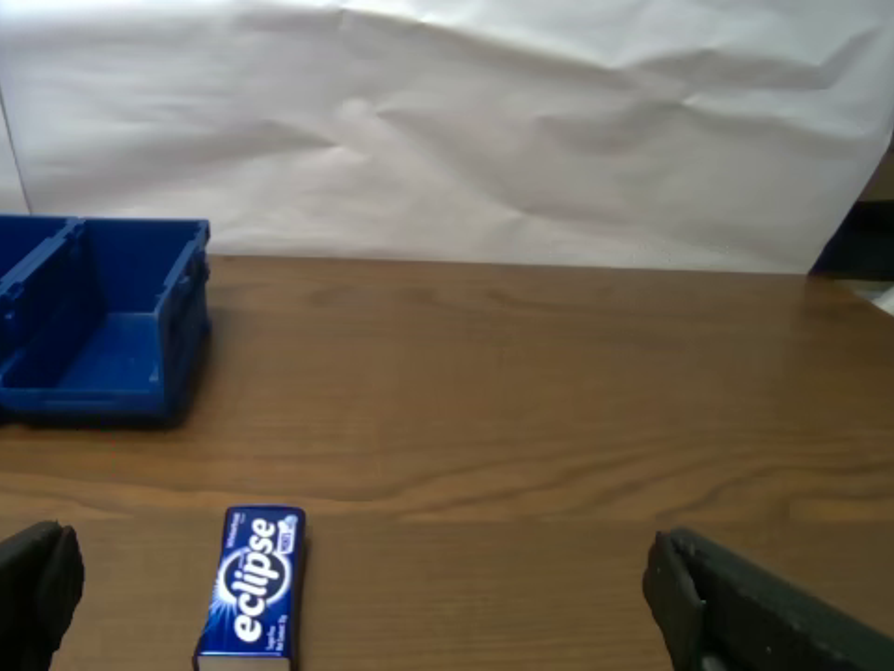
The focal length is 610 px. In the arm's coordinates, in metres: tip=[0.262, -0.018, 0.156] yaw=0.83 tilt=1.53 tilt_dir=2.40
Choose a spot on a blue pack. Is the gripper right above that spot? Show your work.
Blue pack: pixel (250, 630)
Where the gripper would land: below the image
Error right in the image ≈ -0.041 m
Error up in the image ≈ 0.075 m
Image right, in the arm's axes = (cos(yaw), sin(yaw)) = (cos(0.83), sin(0.83)) = (0.675, 0.738)
Image up, in the arm's axes = (-sin(yaw), cos(yaw)) = (-0.738, 0.675)
Move = error right × image right + error up × image up = -0.041 × (0.675, 0.738) + 0.075 × (-0.738, 0.675) = (-0.083, 0.020) m
Target = tip + move = (0.262, -0.018) + (-0.083, 0.020) = (0.179, 0.002) m
Length of the move = √((-0.083)² + 0.020²) = 0.085 m
Lined up (within 0.02 m)? 0.085 ≥ 0.02, so no
